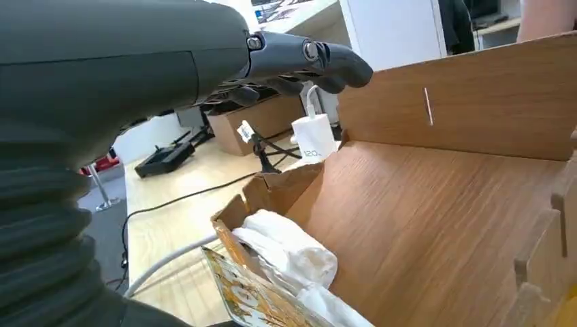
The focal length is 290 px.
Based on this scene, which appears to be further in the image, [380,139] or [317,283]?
[380,139]

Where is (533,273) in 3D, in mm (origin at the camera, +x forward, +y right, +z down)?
(76, 64, 29)

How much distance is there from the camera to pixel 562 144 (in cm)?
12.3

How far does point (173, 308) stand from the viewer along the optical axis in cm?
23.5

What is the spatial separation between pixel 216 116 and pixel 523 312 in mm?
724

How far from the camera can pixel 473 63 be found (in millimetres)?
139

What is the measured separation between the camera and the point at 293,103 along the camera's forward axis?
0.766m

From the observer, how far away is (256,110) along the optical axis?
0.706 metres

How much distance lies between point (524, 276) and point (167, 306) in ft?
0.815

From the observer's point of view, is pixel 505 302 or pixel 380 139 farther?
pixel 380 139

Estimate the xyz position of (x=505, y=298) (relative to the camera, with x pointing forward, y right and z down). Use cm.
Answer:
(10.7, 7.8, 4.9)

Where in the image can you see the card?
(254, 300)

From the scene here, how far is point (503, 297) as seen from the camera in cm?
10.7

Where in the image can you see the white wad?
(289, 248)

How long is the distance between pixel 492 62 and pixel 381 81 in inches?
2.75

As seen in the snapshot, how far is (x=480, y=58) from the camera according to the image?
136mm

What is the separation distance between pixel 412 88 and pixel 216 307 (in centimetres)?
21.1

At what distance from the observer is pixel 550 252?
8.0 cm
